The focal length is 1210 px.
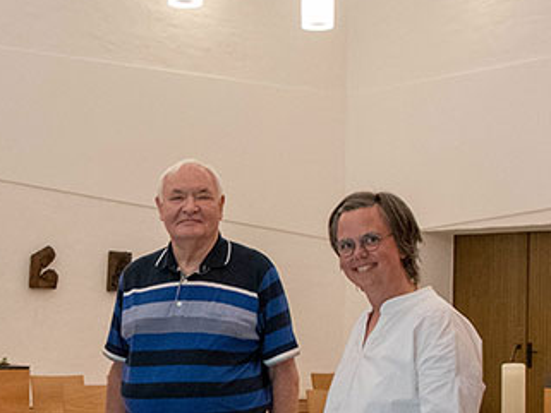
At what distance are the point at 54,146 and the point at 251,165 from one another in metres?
2.12

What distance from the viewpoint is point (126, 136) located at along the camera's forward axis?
11.1 metres

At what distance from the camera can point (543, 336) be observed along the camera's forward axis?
11145 millimetres

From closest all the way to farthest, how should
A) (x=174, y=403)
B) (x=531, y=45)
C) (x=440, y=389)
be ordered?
1. (x=440, y=389)
2. (x=174, y=403)
3. (x=531, y=45)

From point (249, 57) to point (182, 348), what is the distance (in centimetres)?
907

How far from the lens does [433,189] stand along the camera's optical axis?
38.3 feet

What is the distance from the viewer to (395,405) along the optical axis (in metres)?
2.48

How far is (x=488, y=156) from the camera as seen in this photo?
11.2 m

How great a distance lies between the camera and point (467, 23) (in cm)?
1154

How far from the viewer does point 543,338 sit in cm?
1114

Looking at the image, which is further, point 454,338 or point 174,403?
point 174,403

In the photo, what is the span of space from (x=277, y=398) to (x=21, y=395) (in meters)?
3.70

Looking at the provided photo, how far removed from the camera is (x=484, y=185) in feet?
36.8

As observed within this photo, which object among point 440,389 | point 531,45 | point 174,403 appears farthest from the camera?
point 531,45

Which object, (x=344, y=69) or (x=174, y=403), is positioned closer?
(x=174, y=403)

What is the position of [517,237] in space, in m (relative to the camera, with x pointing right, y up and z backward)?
(2.23, -0.30, -11.36)

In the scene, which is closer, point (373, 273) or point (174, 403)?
point (373, 273)

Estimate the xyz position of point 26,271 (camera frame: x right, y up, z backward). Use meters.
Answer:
(-2.17, -0.57, -10.42)

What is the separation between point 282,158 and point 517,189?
7.91 ft

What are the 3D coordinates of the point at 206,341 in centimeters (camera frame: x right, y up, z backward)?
(-18, -35, -311)

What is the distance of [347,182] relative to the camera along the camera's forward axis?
493 inches

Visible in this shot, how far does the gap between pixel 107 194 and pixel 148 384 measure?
7.95m

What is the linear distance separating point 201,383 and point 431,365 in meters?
0.84
